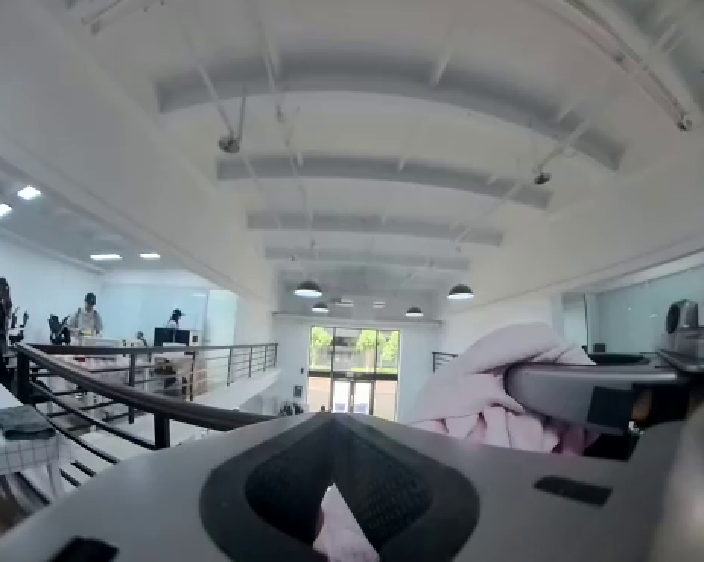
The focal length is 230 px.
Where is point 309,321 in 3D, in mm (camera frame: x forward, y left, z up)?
(6963, 1319, -1253)

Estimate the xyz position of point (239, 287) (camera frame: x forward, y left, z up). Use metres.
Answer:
(4.370, 2.300, -0.116)

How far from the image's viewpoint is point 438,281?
6835 millimetres

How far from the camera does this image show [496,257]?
5.155m

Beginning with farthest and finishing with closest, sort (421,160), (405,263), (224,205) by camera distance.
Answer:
(405,263) > (224,205) > (421,160)

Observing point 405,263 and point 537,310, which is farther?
point 405,263

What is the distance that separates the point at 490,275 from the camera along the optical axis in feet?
17.549

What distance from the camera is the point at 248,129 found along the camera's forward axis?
2401mm

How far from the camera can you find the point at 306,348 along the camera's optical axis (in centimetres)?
682.4

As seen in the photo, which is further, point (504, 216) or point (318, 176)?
point (504, 216)

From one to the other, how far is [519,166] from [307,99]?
288.6 cm

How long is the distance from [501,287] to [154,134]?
259.27 inches

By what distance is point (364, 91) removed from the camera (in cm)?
178.2

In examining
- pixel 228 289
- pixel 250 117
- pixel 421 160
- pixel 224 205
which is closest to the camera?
pixel 250 117

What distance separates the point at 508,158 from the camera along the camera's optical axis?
8.744 ft

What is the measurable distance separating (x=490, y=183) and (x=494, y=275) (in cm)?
270.6

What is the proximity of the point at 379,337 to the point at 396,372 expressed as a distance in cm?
127.9

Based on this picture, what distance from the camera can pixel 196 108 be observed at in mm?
1823

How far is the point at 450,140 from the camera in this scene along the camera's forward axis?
8.466 feet

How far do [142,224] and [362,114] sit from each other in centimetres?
266.6

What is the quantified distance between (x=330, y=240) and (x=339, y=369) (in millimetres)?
4087

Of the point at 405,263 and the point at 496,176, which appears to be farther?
the point at 405,263

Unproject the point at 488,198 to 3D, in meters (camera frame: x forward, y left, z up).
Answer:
(3.559, -2.318, 1.423)
